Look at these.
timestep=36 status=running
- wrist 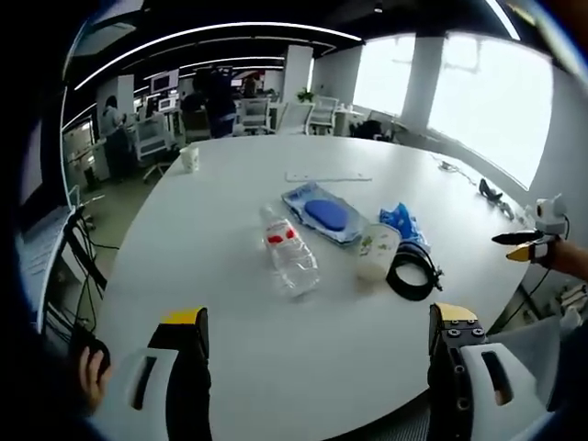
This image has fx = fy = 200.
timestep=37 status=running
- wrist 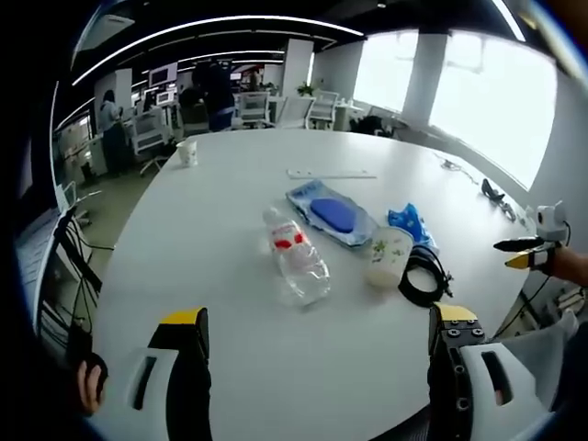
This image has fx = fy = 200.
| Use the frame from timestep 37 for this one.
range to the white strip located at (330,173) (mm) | 585 |
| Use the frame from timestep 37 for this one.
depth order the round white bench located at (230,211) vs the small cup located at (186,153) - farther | small cup |
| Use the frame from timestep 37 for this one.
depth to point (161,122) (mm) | 1676 |
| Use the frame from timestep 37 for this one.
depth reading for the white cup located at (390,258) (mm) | 264 |
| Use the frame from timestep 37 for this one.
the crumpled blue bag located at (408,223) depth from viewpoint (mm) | 405 |
